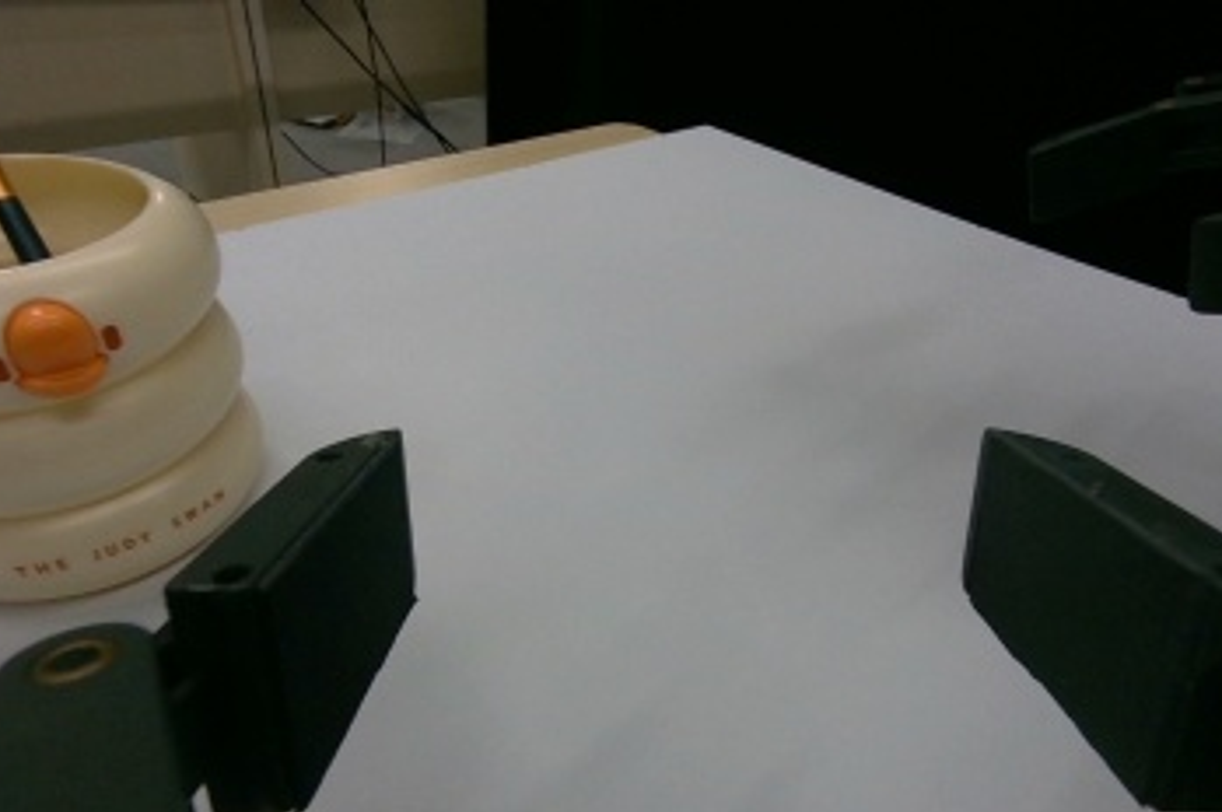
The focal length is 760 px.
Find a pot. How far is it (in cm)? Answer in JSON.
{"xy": [54, 376], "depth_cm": 17.1}
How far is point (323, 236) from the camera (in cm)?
41.9
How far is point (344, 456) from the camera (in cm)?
9.0
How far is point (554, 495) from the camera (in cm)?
27.3
